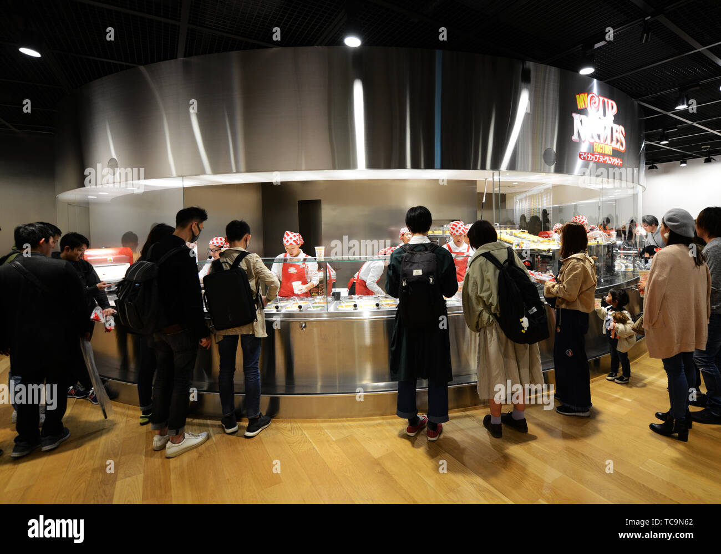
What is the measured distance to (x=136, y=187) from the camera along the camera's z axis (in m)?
5.04

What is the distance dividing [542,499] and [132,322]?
2.78 meters

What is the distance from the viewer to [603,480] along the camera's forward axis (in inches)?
87.0

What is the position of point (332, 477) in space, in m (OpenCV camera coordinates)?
(-0.18, 1.28, 2.29)

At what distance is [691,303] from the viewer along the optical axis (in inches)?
99.3

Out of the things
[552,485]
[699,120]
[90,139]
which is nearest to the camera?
[552,485]

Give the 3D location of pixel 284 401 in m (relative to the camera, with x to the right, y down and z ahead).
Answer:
(-0.65, 1.06, 3.07)

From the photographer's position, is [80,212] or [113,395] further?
[80,212]

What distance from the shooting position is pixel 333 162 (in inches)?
156

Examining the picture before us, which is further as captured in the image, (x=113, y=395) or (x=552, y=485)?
(x=113, y=395)

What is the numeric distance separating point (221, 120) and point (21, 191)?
19.6 ft

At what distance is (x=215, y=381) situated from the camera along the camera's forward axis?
3252 mm

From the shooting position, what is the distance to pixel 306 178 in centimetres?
438

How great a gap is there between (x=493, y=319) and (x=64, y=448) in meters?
3.38

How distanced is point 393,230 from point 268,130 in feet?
7.75

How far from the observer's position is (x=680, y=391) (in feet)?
8.55

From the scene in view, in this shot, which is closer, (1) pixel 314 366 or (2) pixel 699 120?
(1) pixel 314 366

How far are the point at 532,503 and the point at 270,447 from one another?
5.73 ft

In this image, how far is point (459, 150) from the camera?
412 cm

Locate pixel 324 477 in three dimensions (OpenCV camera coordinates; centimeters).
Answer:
(-23, 128, 230)

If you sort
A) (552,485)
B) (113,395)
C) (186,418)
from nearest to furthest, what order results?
(552,485) → (186,418) → (113,395)

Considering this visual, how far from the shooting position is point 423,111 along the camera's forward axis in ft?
13.2

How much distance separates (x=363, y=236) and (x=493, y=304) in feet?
10.2
